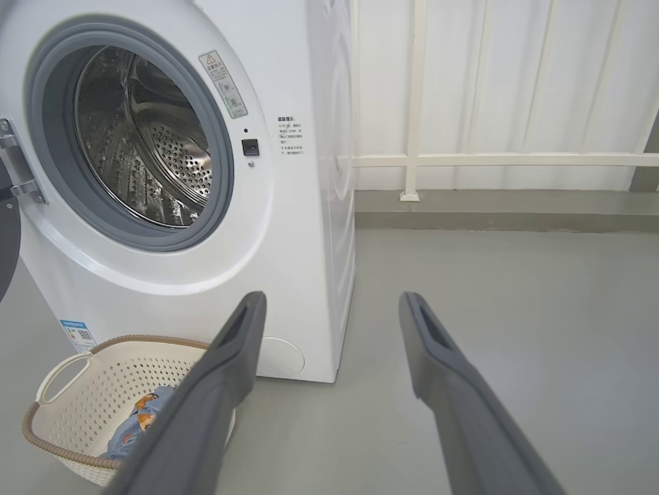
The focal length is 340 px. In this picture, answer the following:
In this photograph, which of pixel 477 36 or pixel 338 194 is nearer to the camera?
pixel 338 194

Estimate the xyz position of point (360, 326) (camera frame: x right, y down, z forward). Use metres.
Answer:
(0.070, 0.180, 0.786)

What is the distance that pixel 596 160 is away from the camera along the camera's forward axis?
110.5 cm

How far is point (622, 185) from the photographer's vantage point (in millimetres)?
1228

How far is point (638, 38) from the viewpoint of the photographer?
37.60 inches

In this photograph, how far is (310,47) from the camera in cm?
37.4

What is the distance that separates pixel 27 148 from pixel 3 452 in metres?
0.524

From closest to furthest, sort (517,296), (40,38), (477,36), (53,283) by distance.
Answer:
(40,38)
(53,283)
(517,296)
(477,36)

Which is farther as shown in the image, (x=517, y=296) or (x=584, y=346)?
(x=517, y=296)

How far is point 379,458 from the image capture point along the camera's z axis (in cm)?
51.9

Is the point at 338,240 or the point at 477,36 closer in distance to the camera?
the point at 338,240

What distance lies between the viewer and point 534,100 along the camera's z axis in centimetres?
107.3

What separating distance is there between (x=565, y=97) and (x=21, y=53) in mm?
1338

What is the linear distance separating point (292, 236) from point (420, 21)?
2.938 feet

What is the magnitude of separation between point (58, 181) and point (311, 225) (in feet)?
1.361

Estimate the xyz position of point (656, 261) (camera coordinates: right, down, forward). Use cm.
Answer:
(90.3, 3.9, 93.6)

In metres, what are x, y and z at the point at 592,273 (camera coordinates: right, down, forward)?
(0.706, 0.071, 0.923)

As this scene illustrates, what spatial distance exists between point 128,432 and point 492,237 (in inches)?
43.32

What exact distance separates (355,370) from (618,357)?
513 mm

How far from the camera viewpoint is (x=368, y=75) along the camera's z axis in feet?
3.729

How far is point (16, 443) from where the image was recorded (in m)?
0.568

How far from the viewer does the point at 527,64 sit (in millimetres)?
1049

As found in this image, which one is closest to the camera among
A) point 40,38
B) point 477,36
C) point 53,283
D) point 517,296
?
point 40,38
